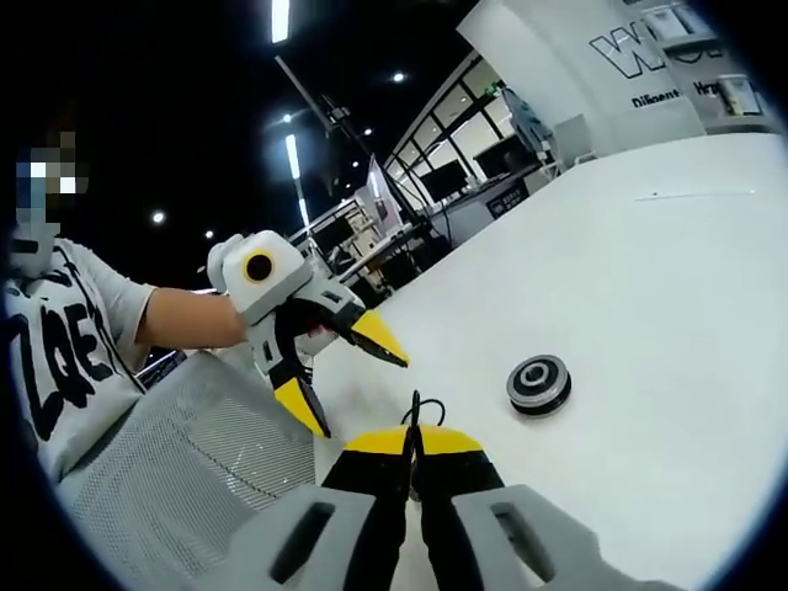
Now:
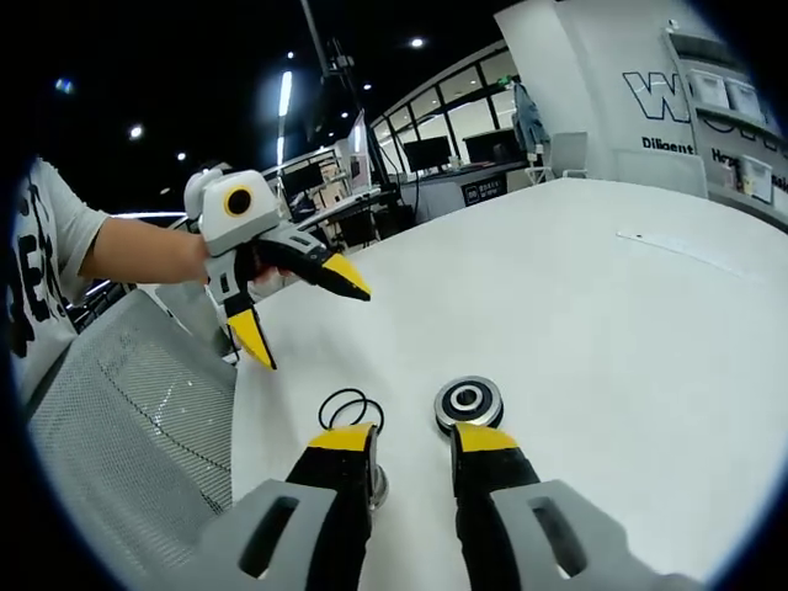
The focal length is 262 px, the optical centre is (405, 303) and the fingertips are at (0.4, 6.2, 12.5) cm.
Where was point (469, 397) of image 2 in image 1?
[537, 373]
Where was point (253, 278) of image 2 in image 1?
[308, 331]
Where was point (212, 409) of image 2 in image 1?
[293, 458]
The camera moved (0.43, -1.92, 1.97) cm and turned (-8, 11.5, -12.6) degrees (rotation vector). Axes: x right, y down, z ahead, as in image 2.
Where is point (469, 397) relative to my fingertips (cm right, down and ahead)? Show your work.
Match in image 1: (537, 373)
Lens distortion: too large to triangulate
Depth ≈ 14.9 cm
Right of the camera ≈ 3.9 cm
Down from the camera ≈ 5.7 cm
Offset = (right, down, depth) − fingertips = (3.9, 5.7, 14.9) − (0.4, 6.2, 12.5) = (3.5, -0.5, 2.4) cm
Between the fingers? no
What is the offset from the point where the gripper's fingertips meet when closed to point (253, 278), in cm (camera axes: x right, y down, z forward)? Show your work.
Match in image 1: (308, 331)
Lens distortion: too large to triangulate
Depth ≈ 24.8 cm
Right of the camera ≈ -16.5 cm
Down from the camera ≈ -2.7 cm
Offset = (right, down, depth) − fingertips = (-16.5, -2.7, 24.8) − (0.4, 6.2, 12.5) = (-16.9, -8.9, 12.3) cm
Between the fingers? no
